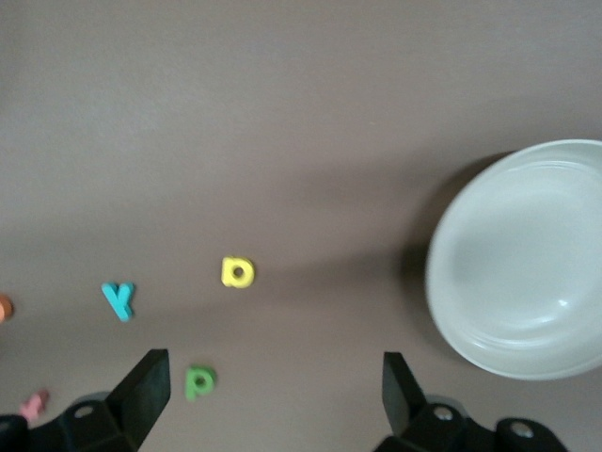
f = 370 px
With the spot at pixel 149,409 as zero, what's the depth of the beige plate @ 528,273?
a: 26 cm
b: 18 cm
b
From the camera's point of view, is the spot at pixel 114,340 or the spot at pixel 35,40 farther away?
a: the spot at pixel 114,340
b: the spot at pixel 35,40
a
